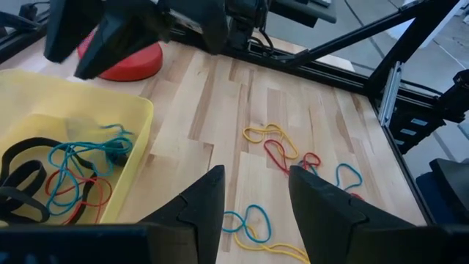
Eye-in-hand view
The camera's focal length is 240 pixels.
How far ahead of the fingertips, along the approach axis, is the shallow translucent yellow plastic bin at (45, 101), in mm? 224
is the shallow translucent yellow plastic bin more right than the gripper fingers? no
